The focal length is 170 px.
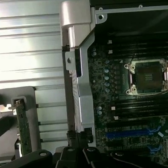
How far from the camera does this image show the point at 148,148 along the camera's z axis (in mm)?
369

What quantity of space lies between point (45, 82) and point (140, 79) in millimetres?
204

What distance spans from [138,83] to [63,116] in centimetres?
17.7

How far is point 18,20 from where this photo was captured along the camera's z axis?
0.356 m

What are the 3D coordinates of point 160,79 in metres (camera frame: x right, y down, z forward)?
(0.162, -0.009, 0.370)

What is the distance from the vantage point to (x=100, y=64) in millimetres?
357

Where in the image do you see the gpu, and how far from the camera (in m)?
[23, 130], 0.295 m

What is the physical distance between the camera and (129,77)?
36.3cm

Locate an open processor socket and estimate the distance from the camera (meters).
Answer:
[148, 75], 0.367 meters

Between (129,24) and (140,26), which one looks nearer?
(129,24)

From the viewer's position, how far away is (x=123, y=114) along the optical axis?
0.358m

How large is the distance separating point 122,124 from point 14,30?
313 millimetres

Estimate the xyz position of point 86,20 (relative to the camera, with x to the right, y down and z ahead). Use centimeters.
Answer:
(0.3, -7.7, 20.4)

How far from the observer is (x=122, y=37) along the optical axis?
0.359 m

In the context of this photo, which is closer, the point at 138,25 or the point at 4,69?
the point at 138,25

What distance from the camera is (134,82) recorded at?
36.3cm

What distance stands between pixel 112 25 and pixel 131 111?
185mm

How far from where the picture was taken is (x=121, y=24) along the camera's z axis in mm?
279

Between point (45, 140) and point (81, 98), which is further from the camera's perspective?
point (45, 140)
